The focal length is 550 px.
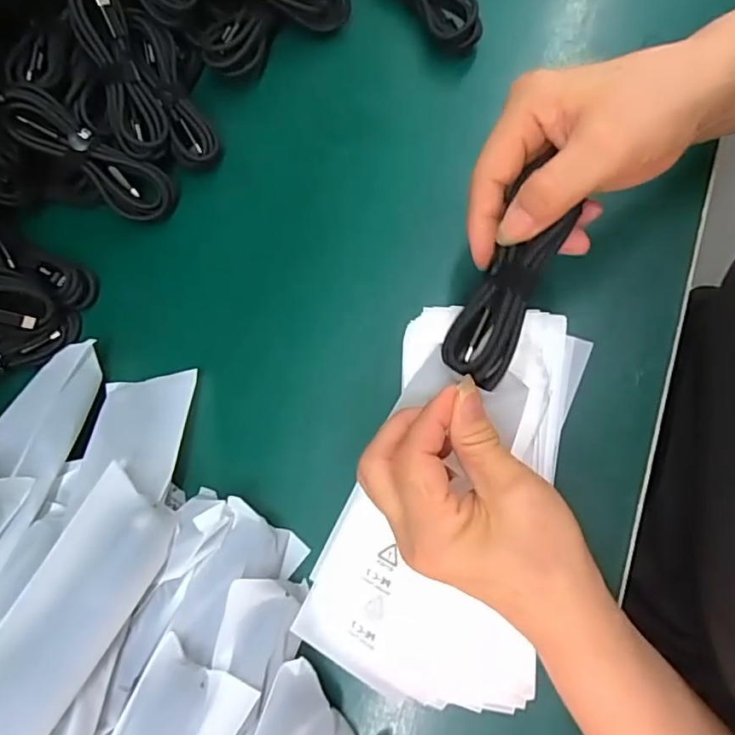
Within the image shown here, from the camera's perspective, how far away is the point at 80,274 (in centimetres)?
36.9

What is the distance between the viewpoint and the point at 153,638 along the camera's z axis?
28.4 cm

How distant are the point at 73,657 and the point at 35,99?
0.313m

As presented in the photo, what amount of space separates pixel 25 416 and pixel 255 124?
24.8cm

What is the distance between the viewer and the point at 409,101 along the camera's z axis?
1.281ft

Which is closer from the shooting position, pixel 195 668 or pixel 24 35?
pixel 195 668

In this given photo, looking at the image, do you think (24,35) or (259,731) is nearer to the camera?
(259,731)

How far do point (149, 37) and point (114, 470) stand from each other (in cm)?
29.1

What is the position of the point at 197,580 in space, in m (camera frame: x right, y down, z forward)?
(-0.092, 0.115, 0.298)

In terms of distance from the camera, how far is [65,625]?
25.5cm

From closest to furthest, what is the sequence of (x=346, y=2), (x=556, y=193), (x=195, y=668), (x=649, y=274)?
(x=556, y=193)
(x=195, y=668)
(x=649, y=274)
(x=346, y=2)

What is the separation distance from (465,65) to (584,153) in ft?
0.661

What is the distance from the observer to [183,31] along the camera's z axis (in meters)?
0.375

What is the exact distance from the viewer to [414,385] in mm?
264

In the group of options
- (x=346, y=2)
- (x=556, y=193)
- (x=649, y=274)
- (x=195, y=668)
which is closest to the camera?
(x=556, y=193)

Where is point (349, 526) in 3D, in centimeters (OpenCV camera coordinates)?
(-1.0, 8.8, 30.7)

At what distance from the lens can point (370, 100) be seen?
0.392 metres

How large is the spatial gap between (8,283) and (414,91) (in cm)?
30.0

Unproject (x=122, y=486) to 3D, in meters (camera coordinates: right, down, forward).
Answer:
(-0.128, 0.062, 0.287)

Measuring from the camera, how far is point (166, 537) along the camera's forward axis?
292mm

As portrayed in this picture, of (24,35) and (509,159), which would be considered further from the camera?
(24,35)

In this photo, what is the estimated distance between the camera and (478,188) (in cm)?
25.0

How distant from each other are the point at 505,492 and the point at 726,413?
0.107 meters
